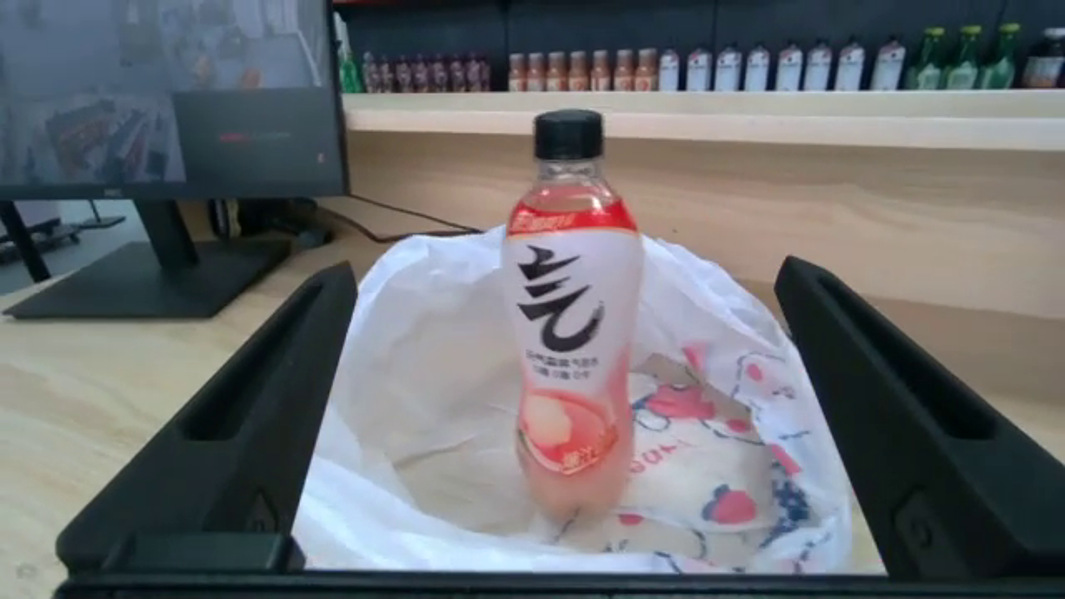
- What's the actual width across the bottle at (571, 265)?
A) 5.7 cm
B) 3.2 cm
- A)
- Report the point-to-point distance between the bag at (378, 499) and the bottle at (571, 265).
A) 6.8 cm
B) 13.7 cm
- B)
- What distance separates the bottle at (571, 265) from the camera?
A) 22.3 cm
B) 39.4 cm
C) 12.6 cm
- A)
